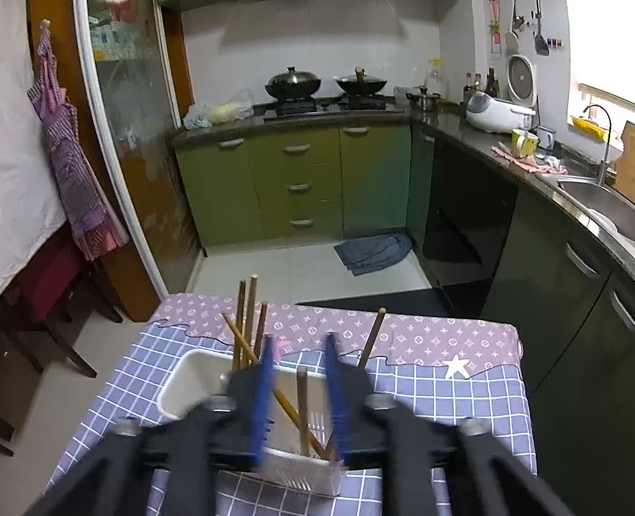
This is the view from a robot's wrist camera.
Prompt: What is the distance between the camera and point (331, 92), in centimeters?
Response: Roughly 184.1 centimeters.

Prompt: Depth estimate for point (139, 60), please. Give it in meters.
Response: Roughly 1.047 meters.

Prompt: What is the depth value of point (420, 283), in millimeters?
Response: Roughly 1598 millimeters.

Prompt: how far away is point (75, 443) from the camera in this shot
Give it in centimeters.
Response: Roughly 26.3 centimeters.

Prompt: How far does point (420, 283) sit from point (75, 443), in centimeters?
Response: Roughly 161.3 centimeters.

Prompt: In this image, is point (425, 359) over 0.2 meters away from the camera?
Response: Yep.

